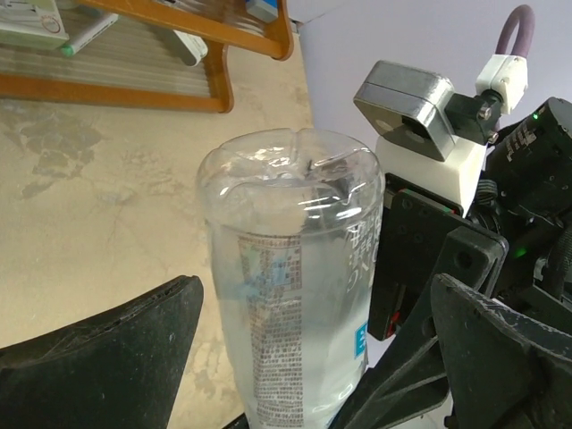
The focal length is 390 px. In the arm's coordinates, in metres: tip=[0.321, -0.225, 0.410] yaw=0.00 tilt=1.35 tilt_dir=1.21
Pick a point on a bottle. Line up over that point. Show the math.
Bottle: at (290, 185)
Going straight down, the gripper lands at: (315, 280)
Gap right in the image ~ -0.039 m
Gap up in the image ~ 0.022 m
Image right, in the arm's axes = (cos(yaw), sin(yaw)) = (cos(0.00), sin(0.00)) = (1.000, 0.000)
Image up, in the arm's axes = (-sin(yaw), cos(yaw)) = (0.000, 1.000)
Move = gap right * image right + gap up * image up = -0.039 * (1.000, 0.000) + 0.022 * (0.000, 1.000) = (-0.039, 0.022) m
New position = tip + move = (0.321, -0.225) + (-0.039, 0.022) = (0.282, -0.203) m
Distance to move = sqrt((-0.039)**2 + 0.022**2) = 0.045 m
Lined up to begin with (within 0.02 m)? 0.045 >= 0.02, so no
